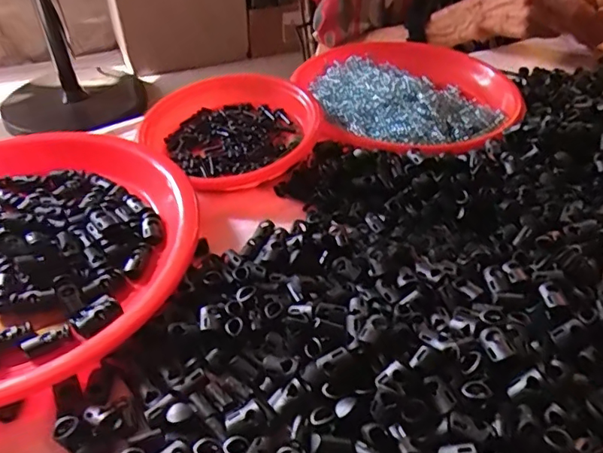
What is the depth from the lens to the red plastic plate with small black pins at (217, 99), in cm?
47.3
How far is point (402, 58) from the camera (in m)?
0.51
